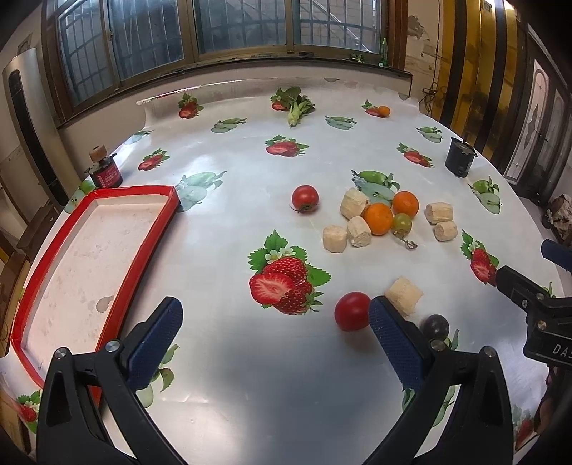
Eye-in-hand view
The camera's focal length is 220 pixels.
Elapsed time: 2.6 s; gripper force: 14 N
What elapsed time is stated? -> The stated elapsed time is 2.6 s.
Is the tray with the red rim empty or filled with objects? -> The tray with the red rim is empty.
For the small red tomato at (352, 310) and the big red tray at (97, 250), whose distance to the camera is larger? -> big red tray
Is point (148, 296) less than 9.9 centimetres out from the lens? Reply YES or NO. -> NO
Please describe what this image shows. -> The image shows black gripper fingers over a table with a strawberry-patterned covering, on which there are small red and orange round items, pale blocks, a green vegetable-like item and a white tray with a red rim, with windows in the background.
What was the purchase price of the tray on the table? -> The price of the tray cannot be determined from the photo.
Would point (437, 319) be more than 9 centimetres from the camera in this shot? Reply YES or NO. -> YES
Guess how far point (183, 86) is from the lens. Use cm. Just the number. -> 108.5
